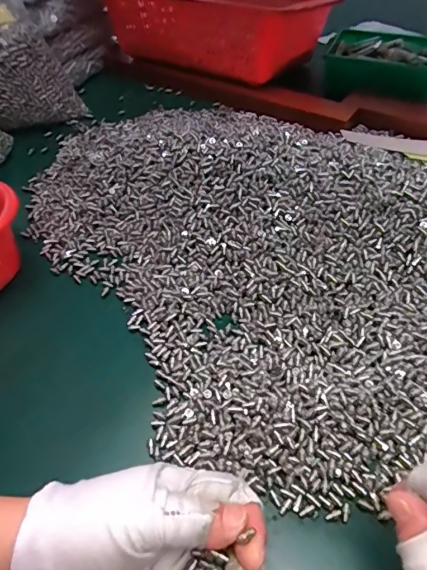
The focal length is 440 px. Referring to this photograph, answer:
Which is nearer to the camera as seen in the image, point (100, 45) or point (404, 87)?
point (404, 87)

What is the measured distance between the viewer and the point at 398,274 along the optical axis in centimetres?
36.6

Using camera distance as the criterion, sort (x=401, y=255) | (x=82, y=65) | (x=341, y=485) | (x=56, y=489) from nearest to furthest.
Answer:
(x=56, y=489), (x=341, y=485), (x=401, y=255), (x=82, y=65)

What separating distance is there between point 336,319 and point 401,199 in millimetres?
123

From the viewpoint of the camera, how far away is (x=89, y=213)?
44.5 centimetres

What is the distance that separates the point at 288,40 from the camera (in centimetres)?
54.8

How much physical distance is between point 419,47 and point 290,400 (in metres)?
0.537

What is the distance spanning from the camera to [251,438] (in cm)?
28.5

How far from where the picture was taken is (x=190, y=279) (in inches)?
15.05

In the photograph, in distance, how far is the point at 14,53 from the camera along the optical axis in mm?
493

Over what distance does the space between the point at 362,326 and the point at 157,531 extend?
0.212 meters

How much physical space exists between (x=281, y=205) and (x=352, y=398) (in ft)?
0.589

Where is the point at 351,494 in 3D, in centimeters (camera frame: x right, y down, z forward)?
(8.4, 12.7, 27.1)

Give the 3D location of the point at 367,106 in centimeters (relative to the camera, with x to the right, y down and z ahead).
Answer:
(19.4, -22.5, 54.3)

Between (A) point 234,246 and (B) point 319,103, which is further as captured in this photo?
(B) point 319,103

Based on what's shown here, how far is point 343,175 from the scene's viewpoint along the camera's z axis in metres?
0.400

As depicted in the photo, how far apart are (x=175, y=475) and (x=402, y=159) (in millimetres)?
352

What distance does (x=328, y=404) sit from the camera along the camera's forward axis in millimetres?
292

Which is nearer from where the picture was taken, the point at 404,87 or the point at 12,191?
the point at 12,191

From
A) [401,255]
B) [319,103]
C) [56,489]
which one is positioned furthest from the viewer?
[319,103]

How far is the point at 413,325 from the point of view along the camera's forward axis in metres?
0.336

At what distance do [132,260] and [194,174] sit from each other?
10.4cm

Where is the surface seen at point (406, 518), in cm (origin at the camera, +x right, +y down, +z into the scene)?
(8.6, 10.4, 19.9)
